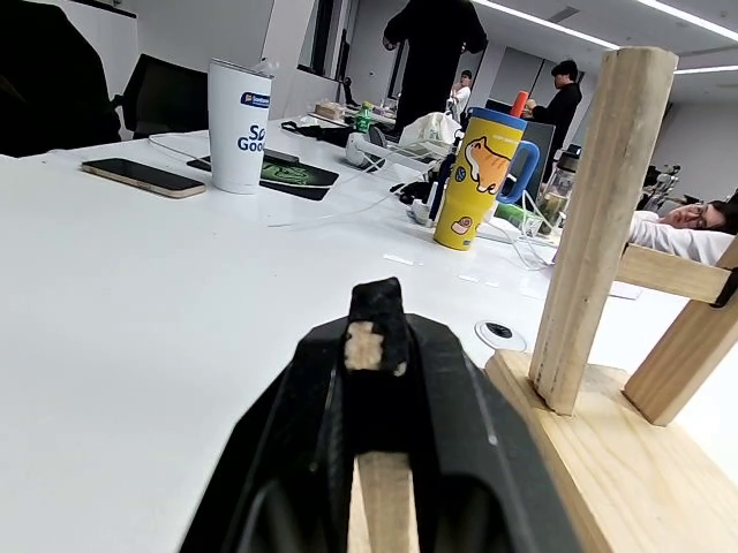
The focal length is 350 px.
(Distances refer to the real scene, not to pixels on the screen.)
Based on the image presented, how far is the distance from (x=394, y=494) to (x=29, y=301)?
29.9cm

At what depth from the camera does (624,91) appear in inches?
6.93

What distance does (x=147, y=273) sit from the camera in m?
0.305

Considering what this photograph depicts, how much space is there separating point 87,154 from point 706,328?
30.08 inches

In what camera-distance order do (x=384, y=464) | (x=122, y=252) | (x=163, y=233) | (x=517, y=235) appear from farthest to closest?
(x=517, y=235) > (x=163, y=233) > (x=122, y=252) > (x=384, y=464)

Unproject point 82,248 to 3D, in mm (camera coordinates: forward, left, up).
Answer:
(313, 265, 48)

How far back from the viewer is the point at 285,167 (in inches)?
31.02

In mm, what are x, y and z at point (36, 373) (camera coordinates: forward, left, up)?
(196, 193, -41)

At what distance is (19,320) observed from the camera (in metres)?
0.224

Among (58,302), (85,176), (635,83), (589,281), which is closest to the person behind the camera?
(635,83)

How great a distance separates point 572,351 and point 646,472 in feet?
0.282

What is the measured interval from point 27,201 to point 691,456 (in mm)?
636

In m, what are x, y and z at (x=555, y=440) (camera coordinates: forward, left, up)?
(0.222, -0.113, -0.088)

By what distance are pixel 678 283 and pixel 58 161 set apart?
0.709 m

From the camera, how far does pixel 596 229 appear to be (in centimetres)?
19.8

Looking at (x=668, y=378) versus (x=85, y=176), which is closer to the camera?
(x=668, y=378)

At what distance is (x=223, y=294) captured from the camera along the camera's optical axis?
12.11 inches

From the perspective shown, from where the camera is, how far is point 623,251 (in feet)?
0.708

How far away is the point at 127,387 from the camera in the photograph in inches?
8.02

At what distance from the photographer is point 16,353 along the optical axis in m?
0.203

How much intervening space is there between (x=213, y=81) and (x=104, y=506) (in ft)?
1.700

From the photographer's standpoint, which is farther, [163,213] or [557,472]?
[163,213]

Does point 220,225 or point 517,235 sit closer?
point 220,225
